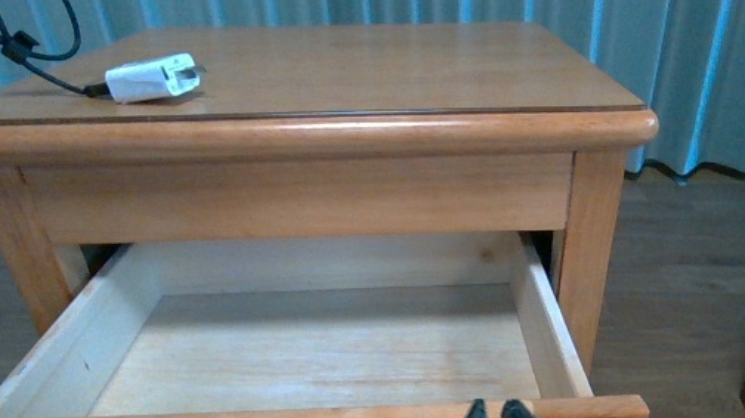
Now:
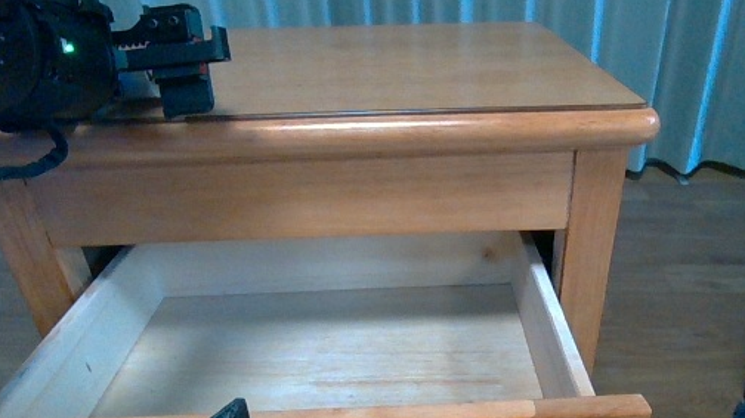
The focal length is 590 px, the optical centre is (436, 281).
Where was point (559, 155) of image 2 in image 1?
[558, 156]
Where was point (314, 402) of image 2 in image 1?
[312, 401]
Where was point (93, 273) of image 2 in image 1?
[92, 271]
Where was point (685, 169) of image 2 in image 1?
[683, 170]
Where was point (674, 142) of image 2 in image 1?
[673, 143]
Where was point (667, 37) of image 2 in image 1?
[666, 38]
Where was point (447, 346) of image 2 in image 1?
[445, 346]
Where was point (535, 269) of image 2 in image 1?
[534, 270]
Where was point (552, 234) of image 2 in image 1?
[550, 234]
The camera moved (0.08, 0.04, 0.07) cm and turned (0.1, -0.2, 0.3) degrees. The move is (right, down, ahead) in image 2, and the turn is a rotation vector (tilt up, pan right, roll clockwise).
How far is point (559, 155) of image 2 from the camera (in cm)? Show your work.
In image 1: (558, 156)
Lens distortion: small
With the camera's turn undone = (558, 156) rotated by (-0.1, 0.2, -0.3) degrees = (559, 156)
Disparity in y = 156 - 155 = 1 px, too small to triangulate
Estimated depth ≈ 39.8 cm
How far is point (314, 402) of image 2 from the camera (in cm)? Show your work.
In image 1: (312, 401)
Lens distortion: small
With the camera's turn undone = (312, 401) rotated by (-0.1, 0.2, -0.3) degrees = (315, 403)
Disparity in x = 315 - 314 = 1 px, too small to triangulate
Estimated depth ≈ 43.7 cm
